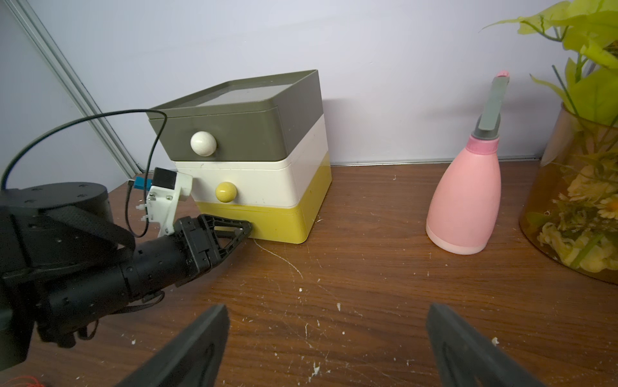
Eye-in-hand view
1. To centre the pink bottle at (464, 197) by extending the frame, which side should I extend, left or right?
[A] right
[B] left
[A]
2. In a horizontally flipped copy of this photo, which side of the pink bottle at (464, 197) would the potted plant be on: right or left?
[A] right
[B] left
[B]
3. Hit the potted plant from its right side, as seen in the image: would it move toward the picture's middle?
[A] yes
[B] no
[A]
